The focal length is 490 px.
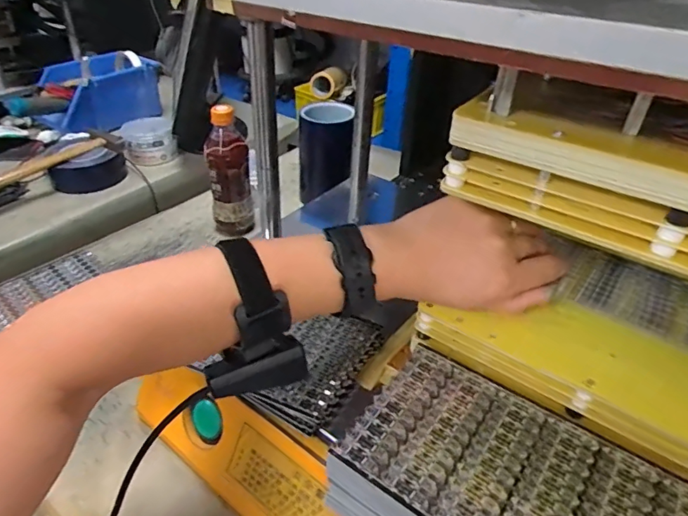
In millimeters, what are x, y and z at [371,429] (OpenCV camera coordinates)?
(17, 109, 315)

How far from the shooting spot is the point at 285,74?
8.461 ft

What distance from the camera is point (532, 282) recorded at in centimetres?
35.0

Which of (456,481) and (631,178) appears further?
(456,481)

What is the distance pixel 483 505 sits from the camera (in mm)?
282

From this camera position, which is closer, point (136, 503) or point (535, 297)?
point (535, 297)

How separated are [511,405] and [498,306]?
0.218 feet

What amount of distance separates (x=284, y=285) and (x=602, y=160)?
189 mm

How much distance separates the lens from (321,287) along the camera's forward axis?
0.325 m

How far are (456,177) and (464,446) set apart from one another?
0.546 ft

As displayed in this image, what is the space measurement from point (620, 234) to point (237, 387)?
0.810 feet

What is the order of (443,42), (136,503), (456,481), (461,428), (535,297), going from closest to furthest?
(443,42)
(456,481)
(461,428)
(535,297)
(136,503)

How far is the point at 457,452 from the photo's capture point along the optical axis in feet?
1.006

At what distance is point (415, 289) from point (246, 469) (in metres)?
0.209

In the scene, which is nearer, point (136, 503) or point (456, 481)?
point (456, 481)

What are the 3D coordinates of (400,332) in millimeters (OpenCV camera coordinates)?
(53, 72, 476)

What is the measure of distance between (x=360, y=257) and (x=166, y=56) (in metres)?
1.407

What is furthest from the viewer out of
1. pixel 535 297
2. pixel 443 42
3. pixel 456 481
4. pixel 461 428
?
pixel 535 297

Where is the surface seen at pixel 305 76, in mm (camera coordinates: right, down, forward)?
(-218, -1003, 2698)

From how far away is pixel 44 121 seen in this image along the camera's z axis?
0.962 metres

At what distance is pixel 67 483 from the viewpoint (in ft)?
1.372

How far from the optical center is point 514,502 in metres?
0.285

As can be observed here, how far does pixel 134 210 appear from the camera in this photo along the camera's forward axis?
0.873 m
